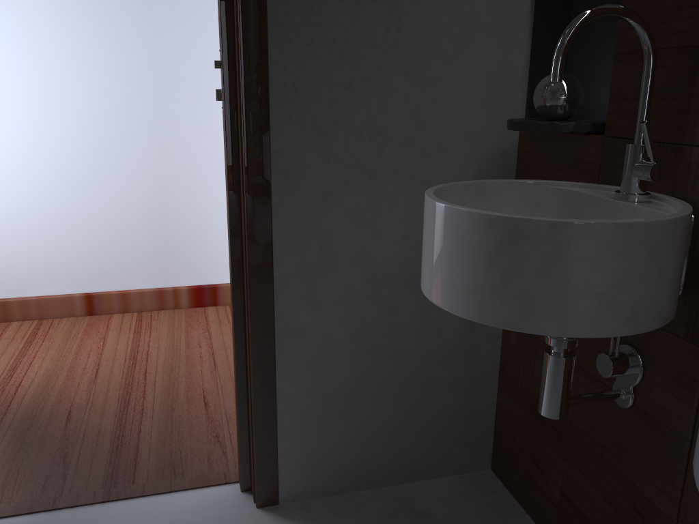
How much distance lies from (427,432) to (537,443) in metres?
0.29

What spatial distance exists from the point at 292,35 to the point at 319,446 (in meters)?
0.99

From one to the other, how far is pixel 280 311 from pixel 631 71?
881 mm

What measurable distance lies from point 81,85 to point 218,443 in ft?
5.58

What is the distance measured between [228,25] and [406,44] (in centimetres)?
39

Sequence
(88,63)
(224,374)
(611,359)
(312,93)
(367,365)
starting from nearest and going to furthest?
(611,359)
(312,93)
(367,365)
(224,374)
(88,63)

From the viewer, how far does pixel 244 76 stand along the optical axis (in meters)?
1.27

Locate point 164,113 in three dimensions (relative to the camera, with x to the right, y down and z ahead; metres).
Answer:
(-0.83, -0.67, 2.73)

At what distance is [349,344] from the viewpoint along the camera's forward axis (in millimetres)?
1501

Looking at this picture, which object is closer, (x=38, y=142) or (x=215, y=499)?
(x=215, y=499)

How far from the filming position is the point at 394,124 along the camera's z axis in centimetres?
138

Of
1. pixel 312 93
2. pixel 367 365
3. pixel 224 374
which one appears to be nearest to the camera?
pixel 312 93

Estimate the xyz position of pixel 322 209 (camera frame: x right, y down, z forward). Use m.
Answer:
(-0.06, -0.12, 1.39)

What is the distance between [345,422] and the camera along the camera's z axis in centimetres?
156

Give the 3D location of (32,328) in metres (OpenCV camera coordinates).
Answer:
(-1.41, 0.30, 2.70)

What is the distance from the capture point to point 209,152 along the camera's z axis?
2820 mm

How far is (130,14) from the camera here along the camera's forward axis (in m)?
2.59

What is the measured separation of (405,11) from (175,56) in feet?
5.45

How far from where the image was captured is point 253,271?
1385 millimetres

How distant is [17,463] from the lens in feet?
5.64

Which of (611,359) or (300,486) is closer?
(611,359)

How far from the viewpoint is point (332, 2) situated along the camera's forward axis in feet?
4.20

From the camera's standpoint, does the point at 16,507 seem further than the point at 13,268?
No
